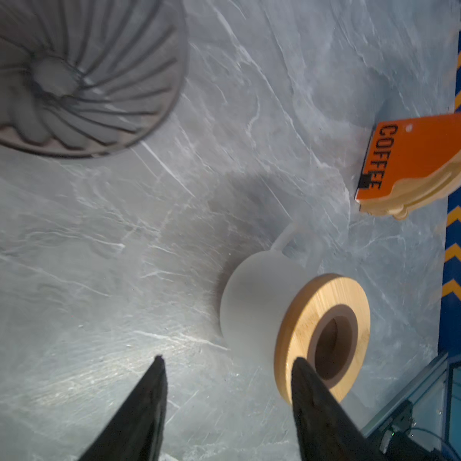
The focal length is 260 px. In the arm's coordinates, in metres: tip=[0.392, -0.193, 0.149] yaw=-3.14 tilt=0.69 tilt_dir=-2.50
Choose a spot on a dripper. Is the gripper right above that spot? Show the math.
Dripper: pixel (30, 76)
Spot straight below the gripper: (134, 283)
Offset right in the image ~ -0.059 m
Offset up in the image ~ 0.132 m
Image right, in the arm's axes = (cos(yaw), sin(yaw)) = (cos(-3.14), sin(-3.14)) = (-1.000, -0.002)
Image up, in the arm's axes = (-sin(yaw), cos(yaw)) = (0.002, -1.000)
Move = offset right * image right + offset up * image up = -0.059 * (-1.000, -0.002) + 0.132 * (0.002, -1.000) = (0.059, -0.132) m
Goal = tip + move = (0.392, -0.193) + (0.059, -0.132) = (0.451, -0.325) m
Length of the move = sqrt(0.059**2 + (-0.132)**2) = 0.145 m
Lined up (within 0.02 m)? 0.145 >= 0.02, so no
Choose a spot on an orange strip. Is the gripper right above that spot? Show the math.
Orange strip: pixel (430, 160)
Spot straight below the gripper: (134, 283)
Offset right in the image ~ 0.318 m
Offset up in the image ~ 0.107 m
Image right, in the arm's axes = (cos(yaw), sin(yaw)) = (cos(-3.14), sin(-3.14)) = (-1.000, -0.002)
Image up, in the arm's axes = (-sin(yaw), cos(yaw)) = (0.002, -1.000)
Move = offset right * image right + offset up * image up = 0.318 * (-1.000, -0.002) + 0.107 * (0.002, -1.000) = (-0.318, -0.108) m
Goal = tip + move = (0.392, -0.193) + (-0.318, -0.108) = (0.074, -0.301) m
Length of the move = sqrt((-0.318)**2 + (-0.108)**2) = 0.336 m
Lined up (within 0.02 m)? 0.336 >= 0.02, so no
